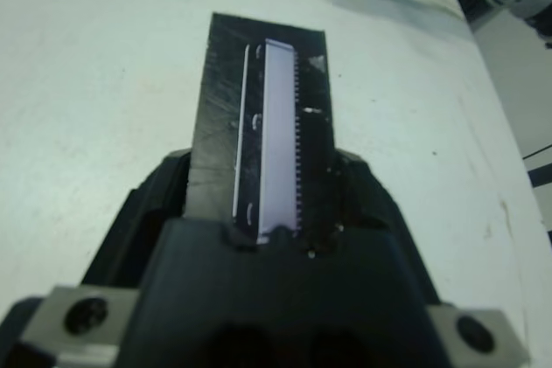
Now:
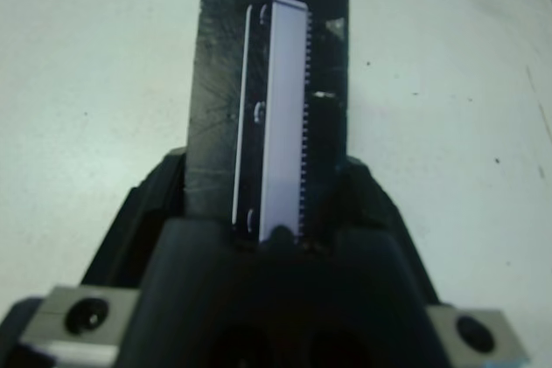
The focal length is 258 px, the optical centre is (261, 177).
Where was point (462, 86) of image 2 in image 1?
[405, 98]
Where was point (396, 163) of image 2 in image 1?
[355, 137]
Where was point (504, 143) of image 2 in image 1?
[437, 138]
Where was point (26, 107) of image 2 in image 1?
[94, 57]
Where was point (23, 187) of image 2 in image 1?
[85, 104]
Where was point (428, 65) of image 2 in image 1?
[380, 81]
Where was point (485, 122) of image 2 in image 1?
[423, 123]
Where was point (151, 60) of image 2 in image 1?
[186, 45]
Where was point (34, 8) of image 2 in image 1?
[106, 0]
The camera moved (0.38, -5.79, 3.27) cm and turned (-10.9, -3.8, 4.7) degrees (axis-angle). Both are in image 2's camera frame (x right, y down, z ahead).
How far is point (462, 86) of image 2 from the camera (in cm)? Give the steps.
Same point in image 1: (405, 98)
Lens distortion: small
Without the rotation = (405, 98) rotated by (10.9, 3.8, -4.7) degrees = (433, 21)
Disparity in y = 21 - 86 = -65 px
Pixels from centre = 21 - 177 = -156 px
Depth = (focal length * move down - pixels from centre * move ahead) / disparity = (258 * (-5.79) - (-156) * 3.27) / (-65) = (-1493.82 - (-510.12)) / (-65) = -983.7 / (-65) = 15.1 cm
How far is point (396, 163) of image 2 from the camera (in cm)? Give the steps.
Same point in image 1: (355, 137)
Lens distortion: small
Without the rotation = (355, 137) rotated by (10.9, 3.8, -4.7) degrees = (375, 74)
Disparity in y = 74 - 163 = -89 px
Pixels from centre = 74 - 177 = -103 px
Depth = (focal length * move down - pixels from centre * move ahead) / disparity = (258 * (-5.79) - (-103) * 3.27) / (-89) = (-1493.82 - (-336.81)) / (-89) = -1157.01 / (-89) = 13.0 cm
